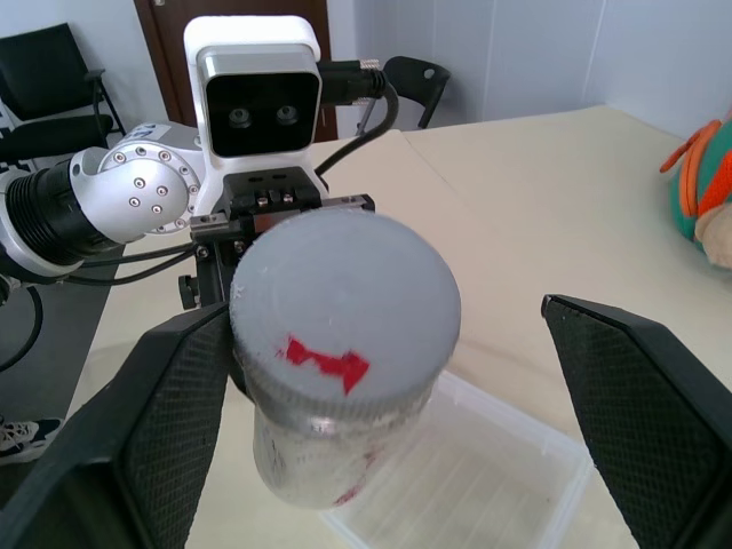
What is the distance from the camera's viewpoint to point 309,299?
0.298 feet

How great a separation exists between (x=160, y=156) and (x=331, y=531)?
22.3 centimetres

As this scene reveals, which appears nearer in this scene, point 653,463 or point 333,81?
point 653,463

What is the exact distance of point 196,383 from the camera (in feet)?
0.242

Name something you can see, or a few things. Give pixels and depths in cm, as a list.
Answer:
- grey lid (342, 304): 9.1 cm

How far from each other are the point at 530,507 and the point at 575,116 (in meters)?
0.747

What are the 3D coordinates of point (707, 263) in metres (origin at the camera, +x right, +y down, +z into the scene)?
(0.332, -0.009, 0.427)

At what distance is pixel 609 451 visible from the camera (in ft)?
0.254

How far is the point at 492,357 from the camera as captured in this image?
1.097 feet

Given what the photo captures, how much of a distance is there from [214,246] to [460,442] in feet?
0.654

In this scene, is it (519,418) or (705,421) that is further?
(519,418)

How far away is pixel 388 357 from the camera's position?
0.084 m

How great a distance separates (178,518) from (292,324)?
37mm

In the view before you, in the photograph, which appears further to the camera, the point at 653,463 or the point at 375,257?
the point at 375,257

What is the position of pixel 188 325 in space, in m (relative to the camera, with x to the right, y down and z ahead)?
(-0.029, 0.009, 0.075)

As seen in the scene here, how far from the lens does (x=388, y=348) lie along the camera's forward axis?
0.281 ft

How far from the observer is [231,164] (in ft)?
0.606

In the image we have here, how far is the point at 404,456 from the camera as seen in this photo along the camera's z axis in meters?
0.272
